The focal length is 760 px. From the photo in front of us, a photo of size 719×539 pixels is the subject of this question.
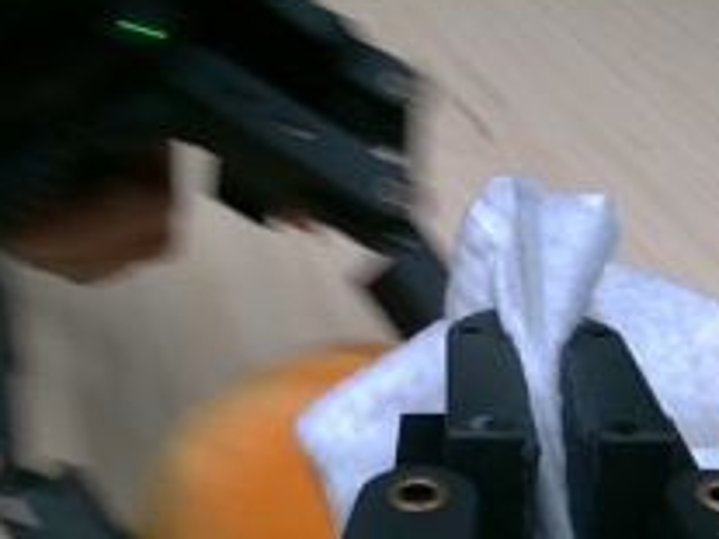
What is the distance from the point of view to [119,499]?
9.06 inches

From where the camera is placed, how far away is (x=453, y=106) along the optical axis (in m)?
0.42

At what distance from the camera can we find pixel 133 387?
262mm

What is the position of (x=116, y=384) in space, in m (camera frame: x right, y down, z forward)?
(-0.081, 0.039, 0.264)

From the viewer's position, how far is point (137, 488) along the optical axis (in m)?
0.23

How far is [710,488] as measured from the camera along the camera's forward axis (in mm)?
64

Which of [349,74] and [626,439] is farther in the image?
[349,74]

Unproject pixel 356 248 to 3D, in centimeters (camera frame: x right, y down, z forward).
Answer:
(-0.1, -0.8, 32.3)

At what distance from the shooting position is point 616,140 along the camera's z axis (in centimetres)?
40.6

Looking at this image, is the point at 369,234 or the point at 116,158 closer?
the point at 369,234

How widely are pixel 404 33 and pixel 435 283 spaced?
0.38 m

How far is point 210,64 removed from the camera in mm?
144

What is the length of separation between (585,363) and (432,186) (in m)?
0.28

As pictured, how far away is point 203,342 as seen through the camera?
10.97 inches

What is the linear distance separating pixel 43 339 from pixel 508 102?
274 millimetres

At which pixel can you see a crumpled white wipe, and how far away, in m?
(550, 259), 0.096 m

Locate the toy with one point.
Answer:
(220, 492)

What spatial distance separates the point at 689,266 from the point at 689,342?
0.25 metres
